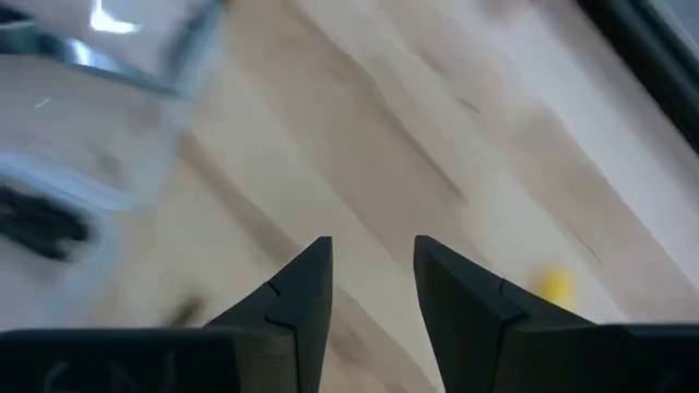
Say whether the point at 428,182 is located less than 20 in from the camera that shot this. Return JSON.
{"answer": true}
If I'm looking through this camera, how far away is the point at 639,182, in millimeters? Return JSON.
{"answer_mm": 223}
